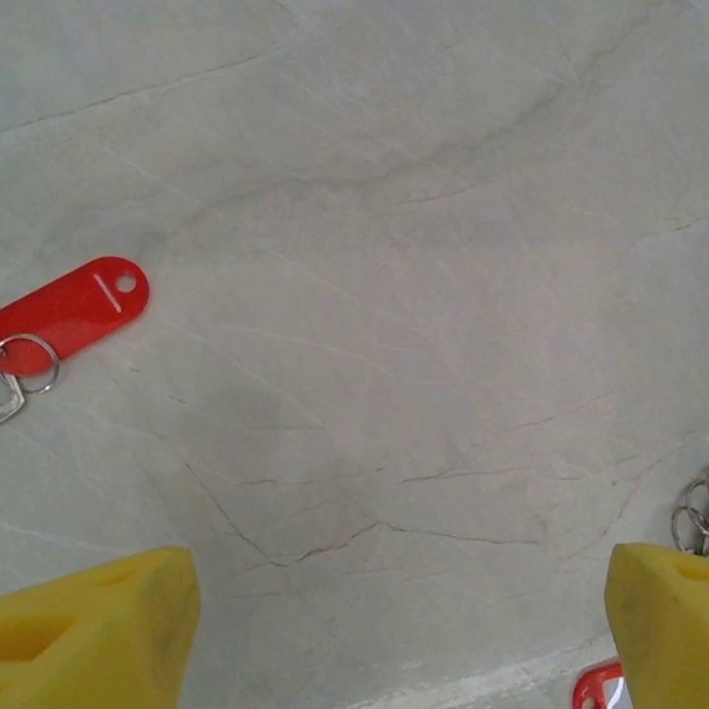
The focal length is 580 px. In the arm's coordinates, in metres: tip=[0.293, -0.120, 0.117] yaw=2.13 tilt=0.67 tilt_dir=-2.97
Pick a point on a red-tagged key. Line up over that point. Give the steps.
Red-tagged key: pixel (67, 309)
Going straight down, the gripper lands at: (310, 513)
Offset right in the image ≈ -0.075 m
Offset up in the image ≈ 0.061 m
Image right, in the arm's axes = (cos(yaw), sin(yaw)) = (cos(2.13), sin(2.13)) = (-0.531, 0.848)
Image up, in the arm's axes = (-sin(yaw), cos(yaw)) = (-0.848, -0.531)
Move = offset right × image right + offset up × image up = -0.075 × (-0.531, 0.848) + 0.061 × (-0.848, -0.531) = (-0.012, -0.096) m
Target = tip + move = (0.293, -0.120) + (-0.012, -0.096) = (0.281, -0.216) m
Distance to move = √((-0.012)² + (-0.096)²) = 0.097 m
Lined up already (within 0.02 m)? 0.097 ≥ 0.02, so no
